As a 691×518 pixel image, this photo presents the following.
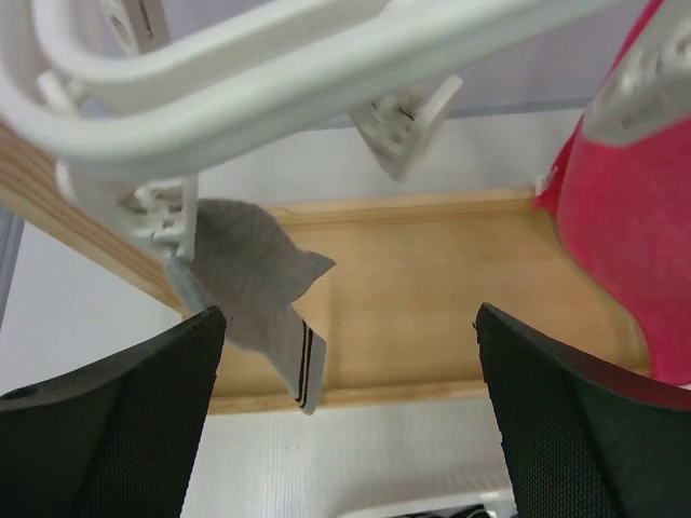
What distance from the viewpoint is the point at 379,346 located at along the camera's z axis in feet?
1.613

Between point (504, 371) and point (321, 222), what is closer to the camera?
point (504, 371)

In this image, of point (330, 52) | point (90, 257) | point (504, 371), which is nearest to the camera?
point (330, 52)

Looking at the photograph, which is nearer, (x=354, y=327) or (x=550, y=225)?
(x=354, y=327)

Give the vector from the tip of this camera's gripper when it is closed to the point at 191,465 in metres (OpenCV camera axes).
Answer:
(-0.045, 0.041, -0.027)

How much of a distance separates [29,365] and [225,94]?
57.4 cm

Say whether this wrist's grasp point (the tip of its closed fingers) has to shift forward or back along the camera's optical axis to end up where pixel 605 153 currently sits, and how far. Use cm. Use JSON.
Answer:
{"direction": "forward", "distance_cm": 22.1}

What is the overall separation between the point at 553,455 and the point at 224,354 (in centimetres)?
45.0

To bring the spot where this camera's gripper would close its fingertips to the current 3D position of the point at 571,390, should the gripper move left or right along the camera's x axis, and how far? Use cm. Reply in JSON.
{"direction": "right", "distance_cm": 4.7}

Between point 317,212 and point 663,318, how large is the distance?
1.271ft

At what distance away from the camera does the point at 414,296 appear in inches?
20.16

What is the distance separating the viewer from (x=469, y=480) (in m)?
0.443

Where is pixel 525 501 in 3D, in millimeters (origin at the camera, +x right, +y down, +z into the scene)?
(45, 62, 108)

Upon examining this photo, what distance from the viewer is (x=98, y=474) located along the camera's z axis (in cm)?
7.8

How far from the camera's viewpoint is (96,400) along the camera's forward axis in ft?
0.250

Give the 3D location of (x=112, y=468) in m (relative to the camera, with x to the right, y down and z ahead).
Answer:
(-0.047, 0.041, 0.082)

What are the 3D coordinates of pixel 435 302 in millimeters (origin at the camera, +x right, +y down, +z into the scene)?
(101, 50, 508)

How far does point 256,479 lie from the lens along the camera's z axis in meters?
0.451

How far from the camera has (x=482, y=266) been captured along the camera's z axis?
522 mm

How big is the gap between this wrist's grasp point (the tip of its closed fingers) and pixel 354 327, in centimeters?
35.6

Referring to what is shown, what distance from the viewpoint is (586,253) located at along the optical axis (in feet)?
1.543

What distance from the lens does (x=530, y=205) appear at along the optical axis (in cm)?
52.0

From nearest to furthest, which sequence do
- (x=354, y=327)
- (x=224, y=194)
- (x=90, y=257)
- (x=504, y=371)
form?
(x=504, y=371) < (x=90, y=257) < (x=354, y=327) < (x=224, y=194)

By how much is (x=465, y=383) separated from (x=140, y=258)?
0.324 meters

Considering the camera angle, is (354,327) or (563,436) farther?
(354,327)

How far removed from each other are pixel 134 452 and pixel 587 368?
0.334 ft

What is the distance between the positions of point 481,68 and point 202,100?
1.857ft
